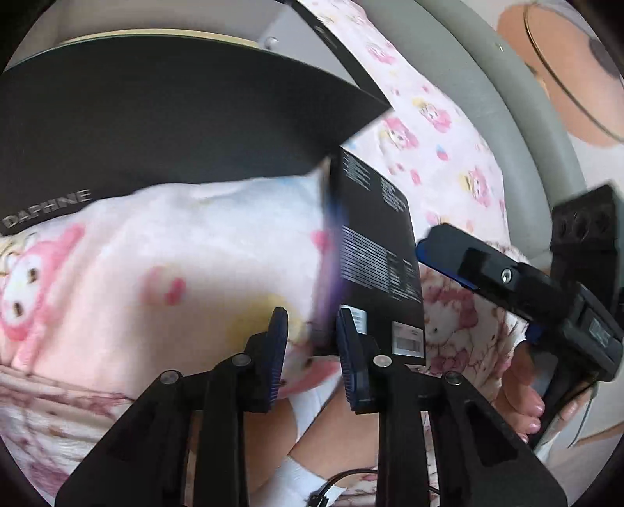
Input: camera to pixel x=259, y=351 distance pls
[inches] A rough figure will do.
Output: Seen from the camera, pixel x=259, y=351 lies at a depth of 4 inches.
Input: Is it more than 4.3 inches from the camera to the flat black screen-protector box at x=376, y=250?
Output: yes
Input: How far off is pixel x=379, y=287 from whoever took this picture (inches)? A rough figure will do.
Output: The z-distance from the camera to pixel x=379, y=287 is 7 inches.
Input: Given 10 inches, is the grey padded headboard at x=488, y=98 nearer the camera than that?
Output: no
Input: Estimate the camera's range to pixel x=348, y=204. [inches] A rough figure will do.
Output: Measured from the camera, pixel x=348, y=204 is 7 inches away.
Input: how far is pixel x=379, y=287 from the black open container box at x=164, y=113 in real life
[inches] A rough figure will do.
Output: Pixel x=379, y=287 lies at a distance from the black open container box at x=164, y=113 of about 7 inches.
